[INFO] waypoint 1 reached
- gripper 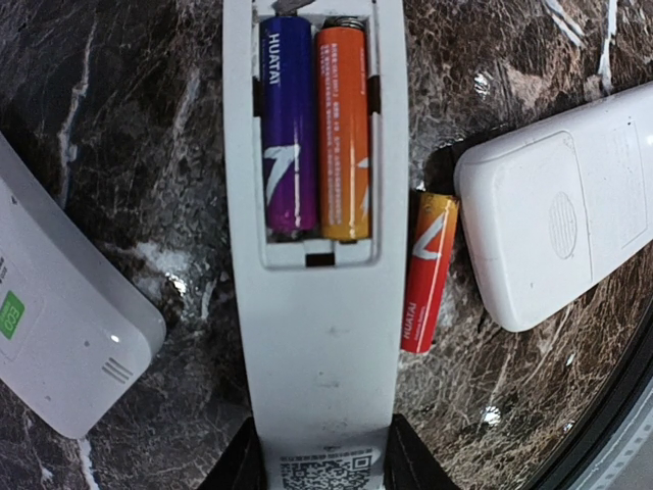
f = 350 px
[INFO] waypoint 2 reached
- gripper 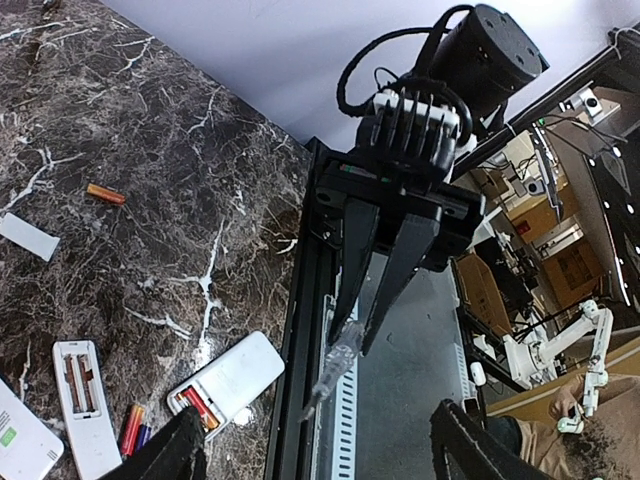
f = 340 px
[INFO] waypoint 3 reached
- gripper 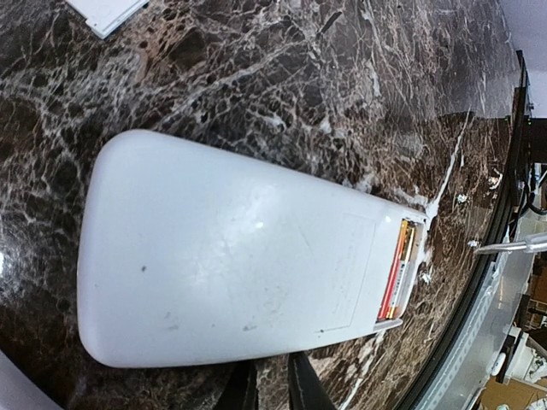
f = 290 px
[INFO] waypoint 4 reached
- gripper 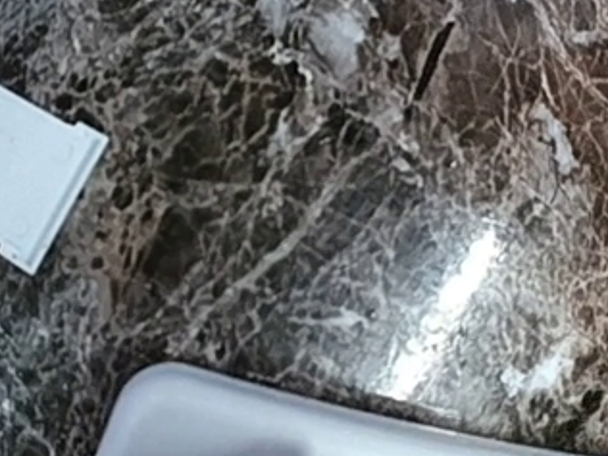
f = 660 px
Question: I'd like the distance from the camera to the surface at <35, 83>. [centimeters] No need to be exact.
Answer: 10

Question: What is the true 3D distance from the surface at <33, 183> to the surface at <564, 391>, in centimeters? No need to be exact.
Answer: 11

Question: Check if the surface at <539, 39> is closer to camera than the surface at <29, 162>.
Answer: No

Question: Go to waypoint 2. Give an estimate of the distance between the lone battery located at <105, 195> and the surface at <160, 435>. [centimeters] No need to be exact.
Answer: 32

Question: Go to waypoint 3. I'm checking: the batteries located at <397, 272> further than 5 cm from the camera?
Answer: Yes

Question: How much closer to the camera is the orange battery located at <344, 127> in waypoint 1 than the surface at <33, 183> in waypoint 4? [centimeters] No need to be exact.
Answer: 4

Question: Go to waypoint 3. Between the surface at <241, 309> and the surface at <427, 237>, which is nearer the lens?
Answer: surface at <241, 309>

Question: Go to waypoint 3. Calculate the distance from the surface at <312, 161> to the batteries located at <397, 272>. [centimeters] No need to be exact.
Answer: 6

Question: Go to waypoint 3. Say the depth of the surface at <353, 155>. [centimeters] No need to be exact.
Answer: 11

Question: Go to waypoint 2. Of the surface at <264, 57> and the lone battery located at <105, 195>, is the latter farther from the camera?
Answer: No

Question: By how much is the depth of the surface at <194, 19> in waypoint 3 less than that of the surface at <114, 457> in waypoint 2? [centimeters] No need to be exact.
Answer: 12

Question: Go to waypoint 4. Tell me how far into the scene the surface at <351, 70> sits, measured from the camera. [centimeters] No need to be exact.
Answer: 12

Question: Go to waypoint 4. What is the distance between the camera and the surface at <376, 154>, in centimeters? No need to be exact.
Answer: 12

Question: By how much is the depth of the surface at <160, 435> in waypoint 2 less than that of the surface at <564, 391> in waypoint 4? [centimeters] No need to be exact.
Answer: 6

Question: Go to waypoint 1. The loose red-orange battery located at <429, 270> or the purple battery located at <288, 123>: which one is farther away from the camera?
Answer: loose red-orange battery

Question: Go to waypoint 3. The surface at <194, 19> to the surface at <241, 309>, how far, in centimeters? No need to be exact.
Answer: 8

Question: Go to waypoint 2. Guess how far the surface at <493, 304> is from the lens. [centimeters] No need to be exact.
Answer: 192

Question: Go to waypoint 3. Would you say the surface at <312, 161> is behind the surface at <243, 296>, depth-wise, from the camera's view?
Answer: Yes

